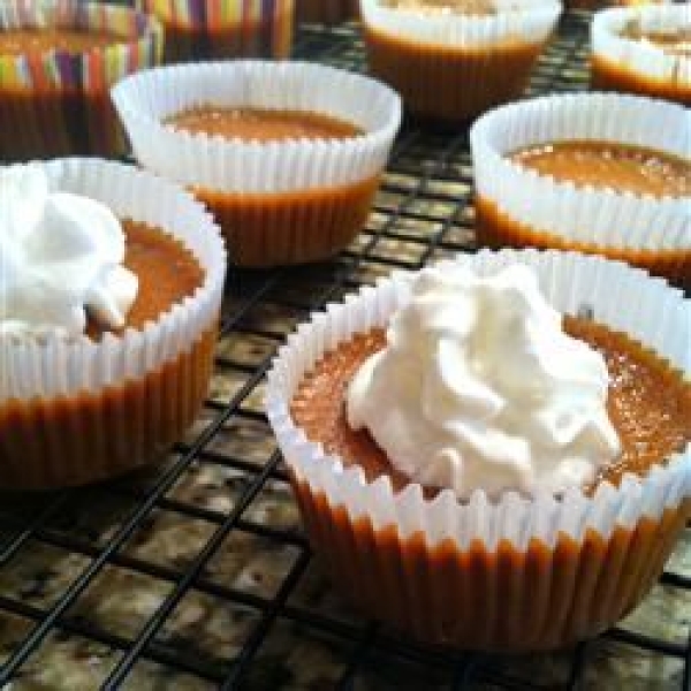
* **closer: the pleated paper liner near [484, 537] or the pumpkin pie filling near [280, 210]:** the pleated paper liner
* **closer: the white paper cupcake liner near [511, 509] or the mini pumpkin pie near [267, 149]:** the white paper cupcake liner
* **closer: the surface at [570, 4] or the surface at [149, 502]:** the surface at [149, 502]
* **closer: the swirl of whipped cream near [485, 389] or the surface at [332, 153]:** the swirl of whipped cream near [485, 389]
